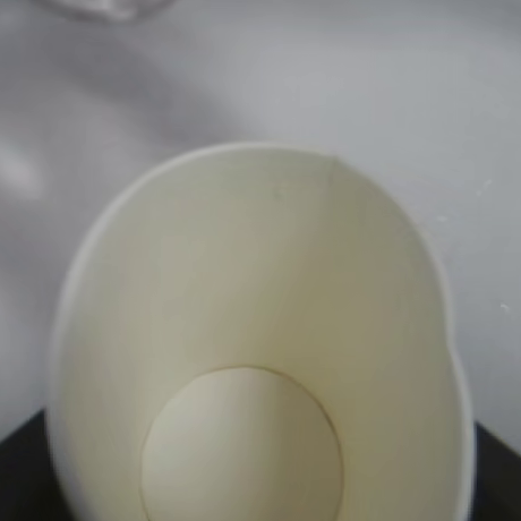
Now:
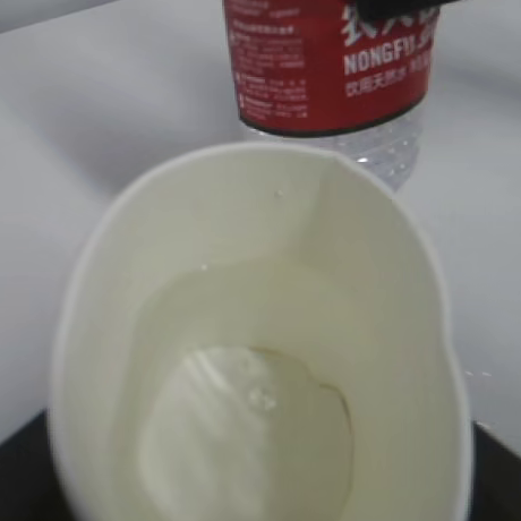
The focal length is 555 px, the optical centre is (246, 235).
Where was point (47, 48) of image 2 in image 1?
out of view
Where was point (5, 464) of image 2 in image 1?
on the gripper
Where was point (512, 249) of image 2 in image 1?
[436, 143]
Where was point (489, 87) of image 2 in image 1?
out of view
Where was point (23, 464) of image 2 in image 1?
on the gripper
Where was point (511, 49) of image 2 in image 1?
out of view
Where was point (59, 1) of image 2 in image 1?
out of view
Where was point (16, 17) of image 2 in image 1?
out of view
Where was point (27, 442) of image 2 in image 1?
on the gripper
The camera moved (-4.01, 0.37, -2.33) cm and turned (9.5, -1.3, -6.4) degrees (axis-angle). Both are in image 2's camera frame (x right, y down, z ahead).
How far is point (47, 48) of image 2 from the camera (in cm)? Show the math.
In image 1: out of view, so can't triangulate
Depth ≈ 39.3 cm
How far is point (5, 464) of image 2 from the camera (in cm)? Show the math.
In image 1: it moves with the camera, so can't triangulate
Depth ≈ 7.8 cm
